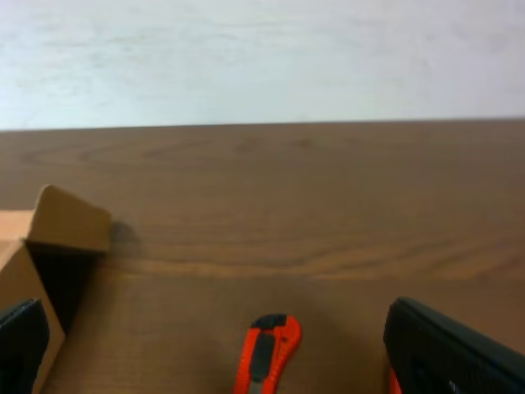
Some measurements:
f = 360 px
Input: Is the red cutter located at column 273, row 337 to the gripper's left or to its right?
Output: right
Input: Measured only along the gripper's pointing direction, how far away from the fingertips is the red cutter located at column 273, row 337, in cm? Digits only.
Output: 11.6
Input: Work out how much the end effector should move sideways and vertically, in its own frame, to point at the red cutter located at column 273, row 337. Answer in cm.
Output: right 4.3, then down 12.6
